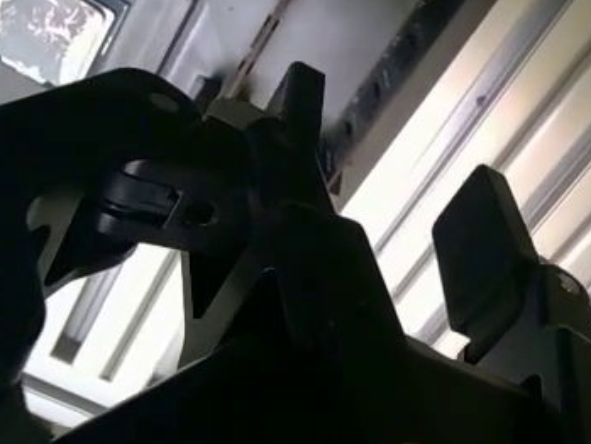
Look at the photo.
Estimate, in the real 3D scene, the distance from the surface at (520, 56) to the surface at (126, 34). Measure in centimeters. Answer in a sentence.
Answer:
From the surface at (520, 56) to the surface at (126, 34) it is 11.7 cm.
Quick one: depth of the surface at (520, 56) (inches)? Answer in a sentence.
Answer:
The depth of the surface at (520, 56) is 7.8 in.
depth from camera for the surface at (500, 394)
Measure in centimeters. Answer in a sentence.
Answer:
The surface at (500, 394) lies at roughly 8.6 cm from the camera.
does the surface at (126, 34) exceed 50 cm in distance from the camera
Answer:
No
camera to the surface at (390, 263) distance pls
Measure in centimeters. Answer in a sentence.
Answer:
Measured from the camera, the surface at (390, 263) is 24.4 cm away.
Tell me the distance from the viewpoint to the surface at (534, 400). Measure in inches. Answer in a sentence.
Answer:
Looking through the camera, the surface at (534, 400) is about 3.5 in away.
